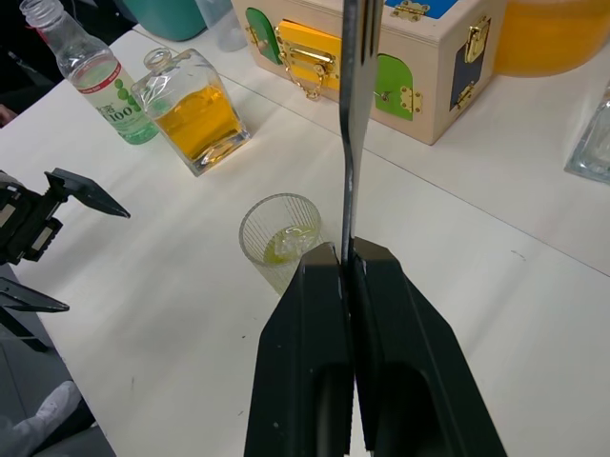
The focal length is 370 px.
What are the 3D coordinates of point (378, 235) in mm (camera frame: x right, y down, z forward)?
(74, 10, 376)

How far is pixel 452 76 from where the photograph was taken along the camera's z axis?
358mm

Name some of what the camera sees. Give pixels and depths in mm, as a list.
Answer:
- square bottle [194, 109]: 415 mm

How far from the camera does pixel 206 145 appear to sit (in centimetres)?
45.1

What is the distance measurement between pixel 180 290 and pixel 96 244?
0.143m

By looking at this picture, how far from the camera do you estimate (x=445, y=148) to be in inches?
16.09

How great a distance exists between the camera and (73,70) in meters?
0.431

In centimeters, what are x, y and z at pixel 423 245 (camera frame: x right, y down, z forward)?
(11.4, 1.9, 36.0)

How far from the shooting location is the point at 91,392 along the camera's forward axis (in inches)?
13.92

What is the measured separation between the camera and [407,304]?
67 millimetres

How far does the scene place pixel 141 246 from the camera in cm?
43.4

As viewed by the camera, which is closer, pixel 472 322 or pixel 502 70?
pixel 472 322

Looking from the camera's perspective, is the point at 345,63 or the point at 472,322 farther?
the point at 472,322

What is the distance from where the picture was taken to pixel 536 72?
1.380ft

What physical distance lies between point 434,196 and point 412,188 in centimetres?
2.5

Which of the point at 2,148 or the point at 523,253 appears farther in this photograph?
the point at 2,148

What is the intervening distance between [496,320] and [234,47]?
534 mm

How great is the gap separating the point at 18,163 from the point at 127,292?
1.101 feet
